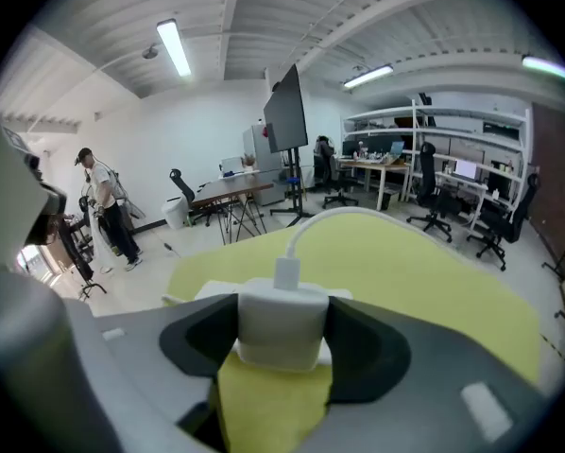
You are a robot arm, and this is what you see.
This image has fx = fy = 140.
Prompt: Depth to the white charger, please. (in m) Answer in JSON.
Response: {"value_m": 0.07}

